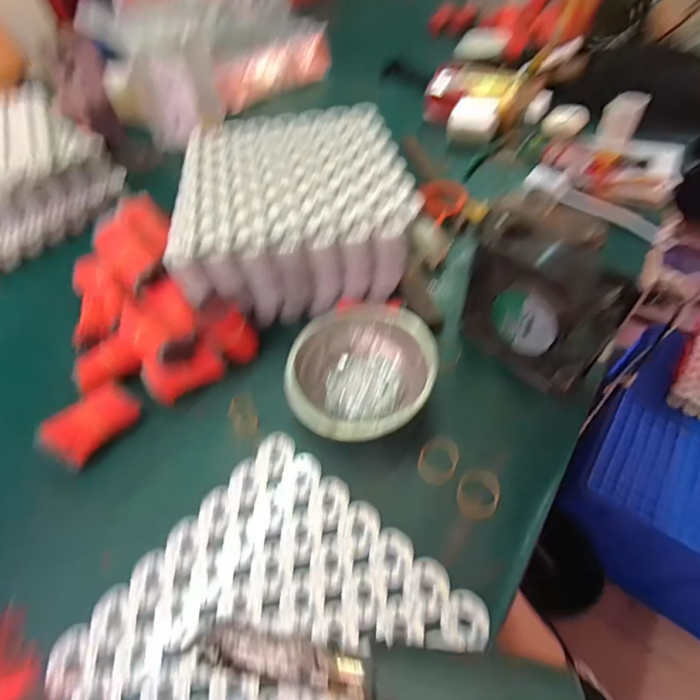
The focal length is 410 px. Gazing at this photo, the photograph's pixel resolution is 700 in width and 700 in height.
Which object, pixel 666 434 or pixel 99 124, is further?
pixel 666 434

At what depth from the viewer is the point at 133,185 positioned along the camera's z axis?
653 mm

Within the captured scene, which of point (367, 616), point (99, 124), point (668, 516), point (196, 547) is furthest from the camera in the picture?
point (668, 516)

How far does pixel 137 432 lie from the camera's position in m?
0.373

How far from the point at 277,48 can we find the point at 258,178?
0.514 meters

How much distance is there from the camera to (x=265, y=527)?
0.320 metres

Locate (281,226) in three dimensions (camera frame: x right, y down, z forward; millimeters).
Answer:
(-61, -110, 367)

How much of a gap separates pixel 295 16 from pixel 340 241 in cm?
78.2

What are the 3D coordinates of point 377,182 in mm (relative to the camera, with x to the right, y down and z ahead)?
(27, -162, 399)

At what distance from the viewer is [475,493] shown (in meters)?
0.328

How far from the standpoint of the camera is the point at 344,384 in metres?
0.393

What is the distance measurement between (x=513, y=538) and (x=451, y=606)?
6.7 cm

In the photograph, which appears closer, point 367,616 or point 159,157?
point 367,616

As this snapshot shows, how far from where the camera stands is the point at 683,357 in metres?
0.917

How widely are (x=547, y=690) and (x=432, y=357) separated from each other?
0.234 meters

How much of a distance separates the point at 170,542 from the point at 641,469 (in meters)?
0.856

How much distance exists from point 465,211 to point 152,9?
0.501 metres

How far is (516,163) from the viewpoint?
0.617 metres

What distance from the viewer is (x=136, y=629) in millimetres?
284

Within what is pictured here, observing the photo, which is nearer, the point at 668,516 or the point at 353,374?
the point at 353,374

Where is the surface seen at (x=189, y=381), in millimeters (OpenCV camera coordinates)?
(-153, 30, 393)

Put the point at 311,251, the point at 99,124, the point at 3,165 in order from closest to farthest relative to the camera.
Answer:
the point at 311,251 → the point at 3,165 → the point at 99,124

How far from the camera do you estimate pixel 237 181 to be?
0.415m
